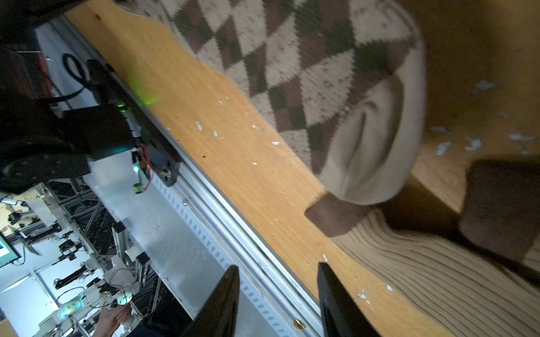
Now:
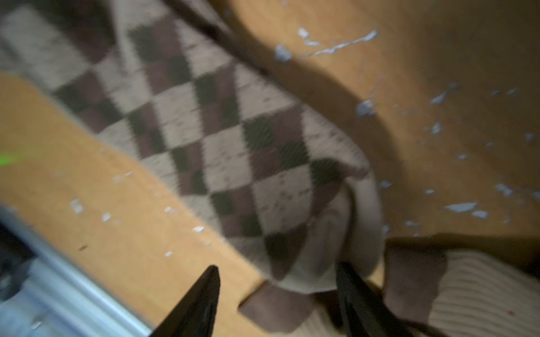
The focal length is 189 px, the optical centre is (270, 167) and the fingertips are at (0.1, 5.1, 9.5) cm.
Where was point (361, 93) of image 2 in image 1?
out of view
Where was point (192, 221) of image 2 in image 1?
[271, 137]
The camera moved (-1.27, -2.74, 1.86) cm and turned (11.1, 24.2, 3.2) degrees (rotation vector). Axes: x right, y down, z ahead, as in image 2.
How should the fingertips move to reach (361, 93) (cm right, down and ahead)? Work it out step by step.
In image 1: out of view, so can't triangulate
Depth by eye ≈ 9.5 cm
Right of the camera ≈ 4.6 cm
Down from the camera ≈ -3.5 cm
From the fingertips = (right, down, depth) − fingertips = (4.6, -3.5, 9.5) − (0.1, 5.1, 9.5) = (4.5, -8.6, 0.0) cm
Is that point where the fingertips would close? no
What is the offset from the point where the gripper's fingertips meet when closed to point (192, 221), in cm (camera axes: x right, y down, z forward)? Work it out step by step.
In image 1: (271, 137)
Lens distortion: small, but non-square pixels can throw off triangulation
Depth by eye ≈ 13.1 cm
Right of the camera ≈ -5.4 cm
Down from the camera ≈ 3.5 cm
From the fingertips = (right, down, depth) − fingertips = (-5.4, 3.5, 13.1) − (0.1, 5.1, 9.5) = (-5.5, -1.6, 3.6) cm
Is that point where the fingertips would close? no
